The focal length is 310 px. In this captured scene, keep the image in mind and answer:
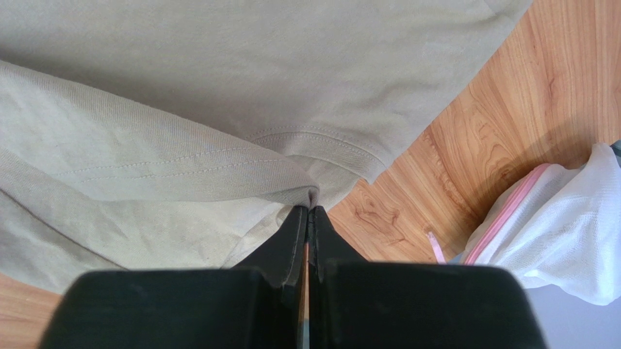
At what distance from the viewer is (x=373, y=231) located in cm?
30.4

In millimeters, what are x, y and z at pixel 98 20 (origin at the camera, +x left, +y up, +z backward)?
(98, 72, -145)

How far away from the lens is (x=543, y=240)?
0.280 meters

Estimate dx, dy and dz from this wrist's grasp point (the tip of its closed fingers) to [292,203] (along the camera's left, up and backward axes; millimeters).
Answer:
(6, 3, 4)

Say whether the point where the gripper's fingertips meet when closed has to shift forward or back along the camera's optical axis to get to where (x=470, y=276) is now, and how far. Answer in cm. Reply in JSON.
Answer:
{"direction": "back", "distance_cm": 11.7}

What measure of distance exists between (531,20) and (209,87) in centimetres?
22.7

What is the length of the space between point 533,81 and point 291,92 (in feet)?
0.680

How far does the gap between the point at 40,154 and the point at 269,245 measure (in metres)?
0.153

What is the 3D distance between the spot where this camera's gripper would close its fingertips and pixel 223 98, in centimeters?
8.6

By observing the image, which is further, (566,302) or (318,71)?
(566,302)

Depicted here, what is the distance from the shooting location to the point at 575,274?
286 mm

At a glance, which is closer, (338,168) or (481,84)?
(338,168)

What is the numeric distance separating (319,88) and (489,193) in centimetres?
23.7

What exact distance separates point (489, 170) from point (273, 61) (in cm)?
24.3

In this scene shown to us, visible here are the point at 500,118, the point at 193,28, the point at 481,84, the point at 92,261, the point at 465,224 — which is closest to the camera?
the point at 193,28

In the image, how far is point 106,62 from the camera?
0.522 ft

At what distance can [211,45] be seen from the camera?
6.56 inches

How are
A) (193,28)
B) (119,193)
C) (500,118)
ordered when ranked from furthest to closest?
(500,118) > (119,193) > (193,28)

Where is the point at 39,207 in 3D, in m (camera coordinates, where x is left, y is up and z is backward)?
(0.163, -0.021, -0.189)

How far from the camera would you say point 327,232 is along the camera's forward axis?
103 millimetres

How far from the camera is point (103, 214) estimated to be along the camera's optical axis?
0.667 feet

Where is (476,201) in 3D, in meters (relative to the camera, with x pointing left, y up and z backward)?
(-0.179, -0.029, -0.327)

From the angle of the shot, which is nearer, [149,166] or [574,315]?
[149,166]

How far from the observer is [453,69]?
0.694 ft

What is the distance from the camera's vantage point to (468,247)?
311 mm

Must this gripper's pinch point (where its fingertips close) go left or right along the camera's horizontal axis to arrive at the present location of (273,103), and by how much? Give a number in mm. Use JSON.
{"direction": "left", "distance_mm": 20}

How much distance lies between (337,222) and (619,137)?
334 mm
